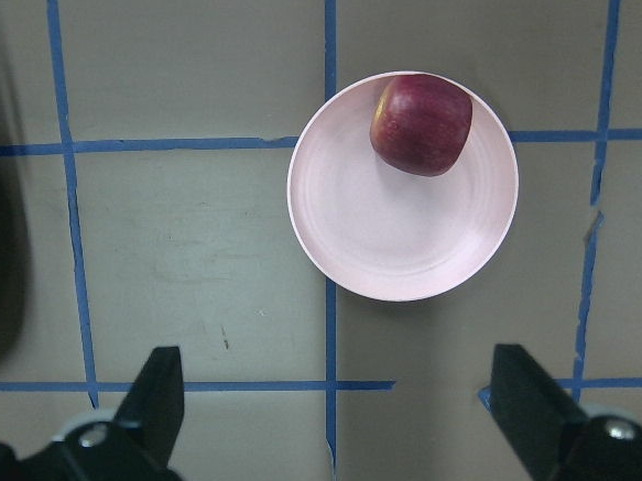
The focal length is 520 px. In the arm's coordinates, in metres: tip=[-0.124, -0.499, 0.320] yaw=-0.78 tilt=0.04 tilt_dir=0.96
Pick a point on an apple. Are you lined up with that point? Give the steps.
Apple: at (420, 127)
Spot straight below the gripper: (321, 219)
Gap right in the picture ~ 0.072 m
Gap up in the picture ~ 0.078 m
Picture right, in the arm's axes = (cos(yaw), sin(yaw)) = (cos(-0.78), sin(-0.78)) = (0.711, -0.703)
Picture up, in the arm's axes = (-sin(yaw), cos(yaw)) = (0.703, 0.711)
Move = gap right * picture right + gap up * picture up = 0.072 * (0.711, -0.703) + 0.078 * (0.703, 0.711) = (0.106, 0.005) m
New position = tip + move = (-0.124, -0.499) + (0.106, 0.005) = (-0.018, -0.494) m
Length of the move = sqrt(0.106**2 + 0.005**2) = 0.106 m
Lined up (within 0.02 m)? 0.106 >= 0.02, so no
